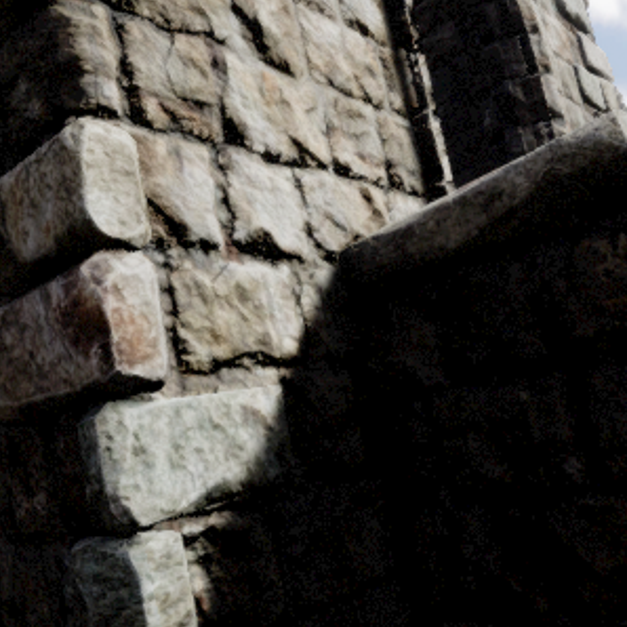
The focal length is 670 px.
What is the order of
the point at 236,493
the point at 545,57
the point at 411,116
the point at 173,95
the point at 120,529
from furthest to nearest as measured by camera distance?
the point at 545,57 → the point at 411,116 → the point at 173,95 → the point at 236,493 → the point at 120,529

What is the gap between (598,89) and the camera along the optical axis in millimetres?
6190

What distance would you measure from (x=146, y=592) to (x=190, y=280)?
93cm

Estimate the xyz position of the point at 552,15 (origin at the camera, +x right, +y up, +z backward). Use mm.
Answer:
(2124, 2644, -5836)

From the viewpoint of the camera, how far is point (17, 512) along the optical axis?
2.34m

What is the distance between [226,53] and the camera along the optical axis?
2592mm

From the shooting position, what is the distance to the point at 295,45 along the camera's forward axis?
2.93 meters

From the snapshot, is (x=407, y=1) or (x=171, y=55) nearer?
(x=171, y=55)

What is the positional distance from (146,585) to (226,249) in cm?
109

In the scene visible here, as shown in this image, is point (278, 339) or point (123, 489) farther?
point (278, 339)

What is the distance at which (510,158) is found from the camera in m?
5.07

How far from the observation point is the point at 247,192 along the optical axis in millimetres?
2494

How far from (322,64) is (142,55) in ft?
3.33

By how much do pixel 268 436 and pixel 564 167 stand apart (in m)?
1.31

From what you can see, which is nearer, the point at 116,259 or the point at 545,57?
the point at 116,259

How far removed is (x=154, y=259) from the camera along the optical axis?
212 centimetres

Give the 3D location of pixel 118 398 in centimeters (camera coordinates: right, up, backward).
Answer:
(-55, -24, -196)

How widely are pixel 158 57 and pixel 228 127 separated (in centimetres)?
33

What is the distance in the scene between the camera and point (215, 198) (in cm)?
237

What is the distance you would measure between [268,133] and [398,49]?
1323mm

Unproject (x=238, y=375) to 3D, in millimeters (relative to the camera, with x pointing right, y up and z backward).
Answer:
(-244, -205, -2256)

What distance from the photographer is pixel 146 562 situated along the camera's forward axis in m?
1.83

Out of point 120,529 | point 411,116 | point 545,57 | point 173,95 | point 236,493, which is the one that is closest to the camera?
point 120,529
